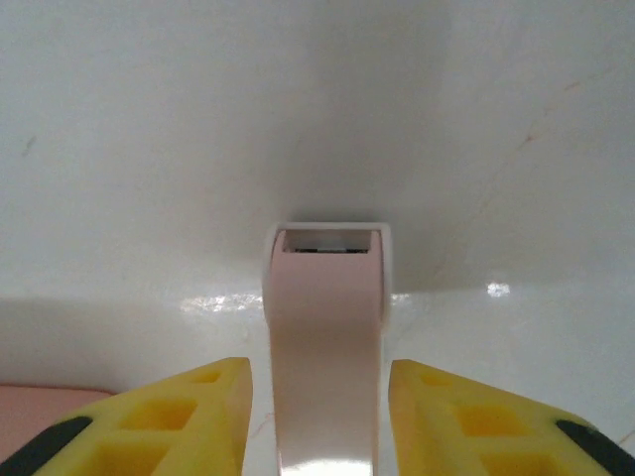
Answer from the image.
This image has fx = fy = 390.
Query: Move the end effector until it points at the stapler seen at (325, 328) — how far in each direction, sideways and vertical? No need to be exact.
Result: I'd say 0 cm right and 2 cm up.
